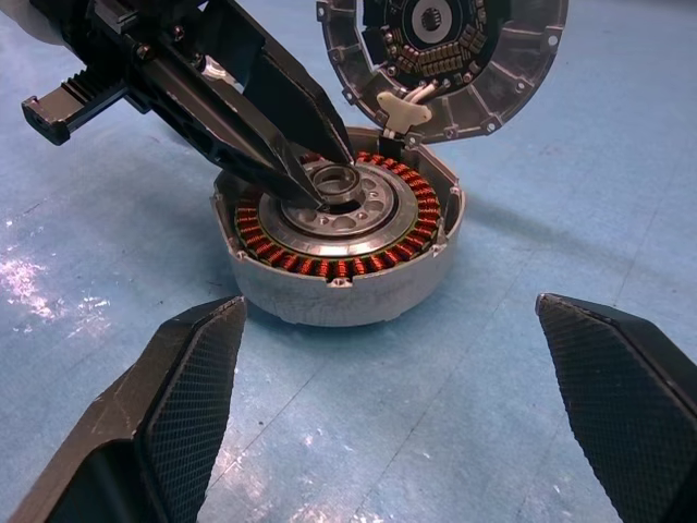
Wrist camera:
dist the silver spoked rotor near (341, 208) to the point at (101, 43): 9.8 cm
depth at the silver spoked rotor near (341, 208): 16.4 cm
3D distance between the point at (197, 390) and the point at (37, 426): 10.3 cm
